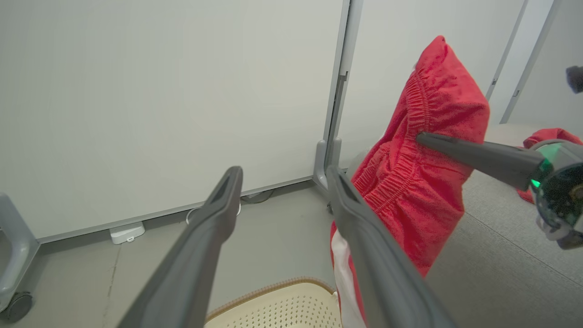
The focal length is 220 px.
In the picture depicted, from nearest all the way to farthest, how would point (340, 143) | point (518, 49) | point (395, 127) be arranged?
point (395, 127) → point (340, 143) → point (518, 49)

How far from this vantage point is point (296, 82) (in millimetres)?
719

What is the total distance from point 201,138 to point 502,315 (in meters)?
0.751

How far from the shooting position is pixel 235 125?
2.265ft

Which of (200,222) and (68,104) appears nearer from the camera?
(200,222)

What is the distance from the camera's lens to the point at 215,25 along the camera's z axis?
54.9 centimetres

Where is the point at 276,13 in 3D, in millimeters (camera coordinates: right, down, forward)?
(-43, -399, 601)

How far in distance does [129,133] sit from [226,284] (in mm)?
475

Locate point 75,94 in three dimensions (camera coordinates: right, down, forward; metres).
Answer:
(-0.494, -0.146, 0.480)

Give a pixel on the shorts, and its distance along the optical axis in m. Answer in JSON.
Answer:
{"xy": [424, 173], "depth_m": 0.174}

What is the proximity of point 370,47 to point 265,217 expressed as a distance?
0.719m

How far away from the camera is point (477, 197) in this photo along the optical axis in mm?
404

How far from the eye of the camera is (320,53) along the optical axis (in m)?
0.711

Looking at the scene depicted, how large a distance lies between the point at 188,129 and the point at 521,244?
0.751 meters

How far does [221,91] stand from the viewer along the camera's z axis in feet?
2.053

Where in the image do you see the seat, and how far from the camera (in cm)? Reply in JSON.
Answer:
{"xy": [500, 255], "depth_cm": 33.4}

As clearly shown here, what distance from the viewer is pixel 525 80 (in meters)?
1.097

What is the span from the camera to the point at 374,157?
0.713ft

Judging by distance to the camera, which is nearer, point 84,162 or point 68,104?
point 68,104
